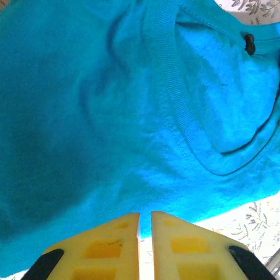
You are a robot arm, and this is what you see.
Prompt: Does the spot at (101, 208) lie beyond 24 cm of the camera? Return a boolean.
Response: False

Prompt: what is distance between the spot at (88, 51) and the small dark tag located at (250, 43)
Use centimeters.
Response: Around 12.3 cm, point to point.

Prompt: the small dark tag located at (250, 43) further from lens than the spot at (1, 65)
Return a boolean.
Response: True

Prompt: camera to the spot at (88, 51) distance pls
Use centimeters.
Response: 11.1 cm or so.

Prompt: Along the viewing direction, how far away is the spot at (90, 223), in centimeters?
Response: I'd estimate 12.4 cm.

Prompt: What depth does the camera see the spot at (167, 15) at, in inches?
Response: Estimated at 4.8 in.

